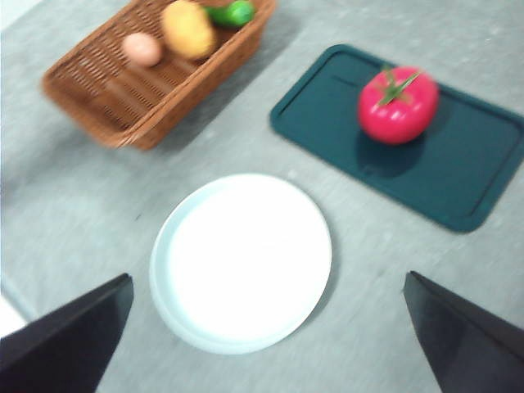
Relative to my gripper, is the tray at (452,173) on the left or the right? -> Going by the photo, right.
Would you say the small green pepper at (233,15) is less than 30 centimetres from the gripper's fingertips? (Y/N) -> N
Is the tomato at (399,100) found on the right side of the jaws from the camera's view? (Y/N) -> Y
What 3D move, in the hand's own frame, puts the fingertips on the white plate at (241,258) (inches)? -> Go 1.2 inches to the left, 5.2 inches down and 9.3 inches forward.
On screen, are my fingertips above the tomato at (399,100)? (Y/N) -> N.
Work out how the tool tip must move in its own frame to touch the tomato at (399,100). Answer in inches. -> Using the gripper's own axes, the move from the fingertips to the tomato at (399,100) is 5.1 inches to the right, 1.1 inches up and 10.8 inches forward.
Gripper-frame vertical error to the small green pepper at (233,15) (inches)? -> Move 4.5 inches up.
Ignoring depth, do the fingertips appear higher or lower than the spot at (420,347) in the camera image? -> In the camera image, the fingertips appear higher than the spot at (420,347).
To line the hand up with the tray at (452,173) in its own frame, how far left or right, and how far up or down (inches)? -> Aligning the claw with the tray at (452,173) in the gripper frame takes 7.7 inches to the right and 1.9 inches down.
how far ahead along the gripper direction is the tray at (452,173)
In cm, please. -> 27.1 centimetres in the pointing direction.
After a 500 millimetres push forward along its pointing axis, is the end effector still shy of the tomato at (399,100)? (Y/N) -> N
